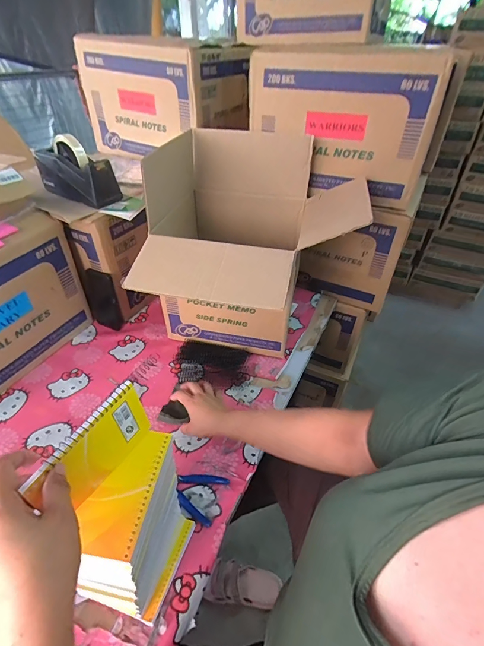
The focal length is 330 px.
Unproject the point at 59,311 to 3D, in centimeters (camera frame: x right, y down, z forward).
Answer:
(-43.4, -2.8, 79.3)

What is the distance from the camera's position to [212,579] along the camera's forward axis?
1028 millimetres

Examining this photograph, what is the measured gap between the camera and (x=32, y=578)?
213mm

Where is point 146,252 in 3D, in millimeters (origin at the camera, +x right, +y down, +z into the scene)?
(-186, -137, 648)

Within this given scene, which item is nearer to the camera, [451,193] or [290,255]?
[290,255]

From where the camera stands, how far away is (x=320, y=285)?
3.343 ft

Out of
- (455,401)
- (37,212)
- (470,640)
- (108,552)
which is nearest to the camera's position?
(470,640)

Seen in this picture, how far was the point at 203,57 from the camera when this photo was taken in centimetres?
80.0

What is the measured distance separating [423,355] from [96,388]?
6.066 ft

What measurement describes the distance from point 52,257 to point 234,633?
1.10 m

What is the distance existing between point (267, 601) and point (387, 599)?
1030mm

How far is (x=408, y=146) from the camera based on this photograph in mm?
703

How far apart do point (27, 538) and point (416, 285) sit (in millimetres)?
2271

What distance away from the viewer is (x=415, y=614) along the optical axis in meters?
0.20

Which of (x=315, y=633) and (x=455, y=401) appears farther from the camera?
(x=455, y=401)

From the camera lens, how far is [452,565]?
19.9cm

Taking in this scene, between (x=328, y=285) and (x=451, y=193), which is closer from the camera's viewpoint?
(x=328, y=285)

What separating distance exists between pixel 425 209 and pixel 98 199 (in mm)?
1769

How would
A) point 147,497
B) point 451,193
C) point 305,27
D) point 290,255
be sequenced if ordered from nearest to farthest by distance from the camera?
point 147,497
point 290,255
point 305,27
point 451,193

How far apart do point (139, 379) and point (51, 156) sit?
0.53m

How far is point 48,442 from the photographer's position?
64.6 centimetres

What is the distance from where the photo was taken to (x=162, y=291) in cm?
60.0

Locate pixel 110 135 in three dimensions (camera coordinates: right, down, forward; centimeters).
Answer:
(-40.6, -57.8, 102.6)
